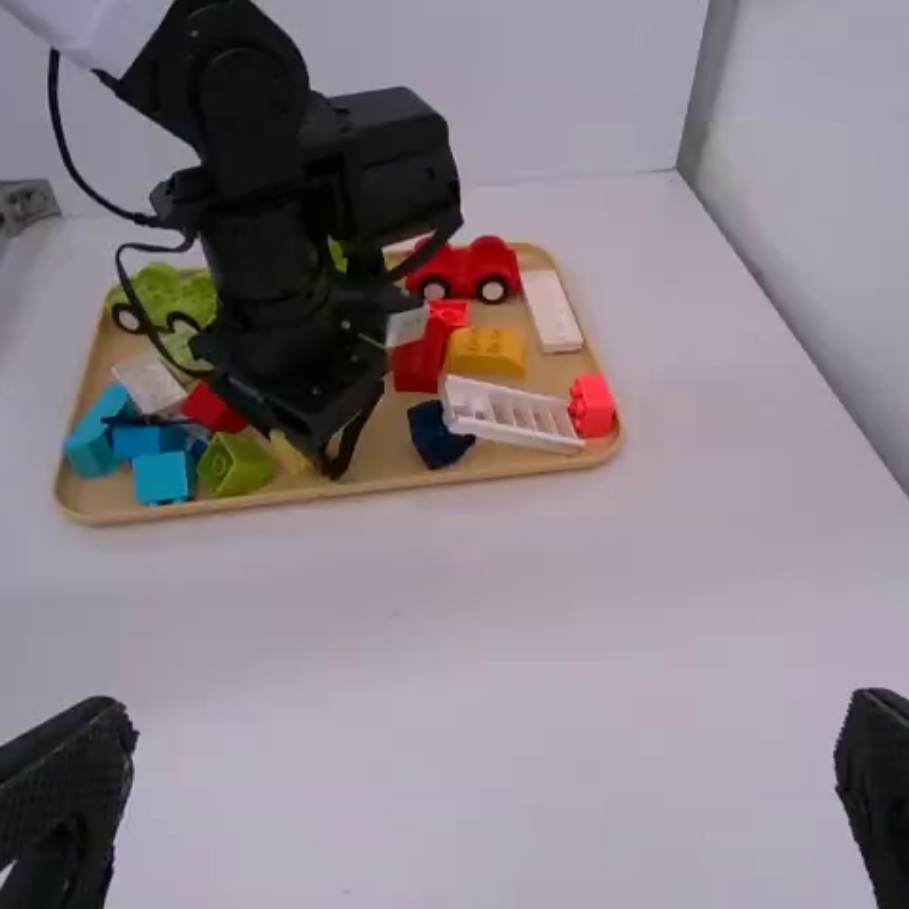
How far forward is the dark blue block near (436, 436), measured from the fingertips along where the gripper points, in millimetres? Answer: 367
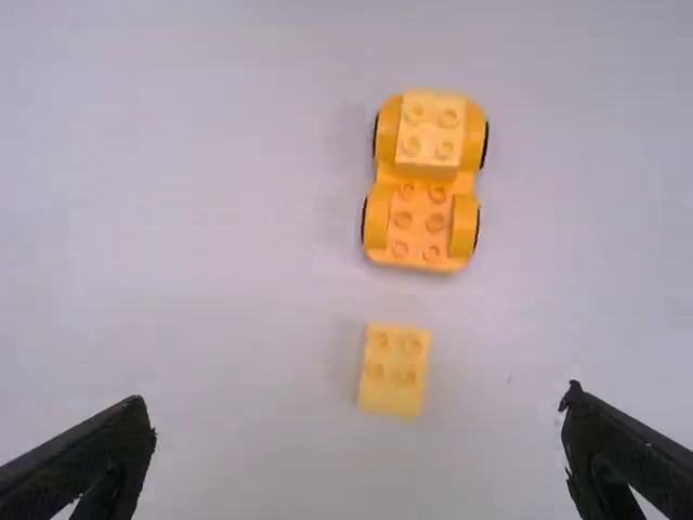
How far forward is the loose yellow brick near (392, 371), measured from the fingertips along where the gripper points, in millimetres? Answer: 95
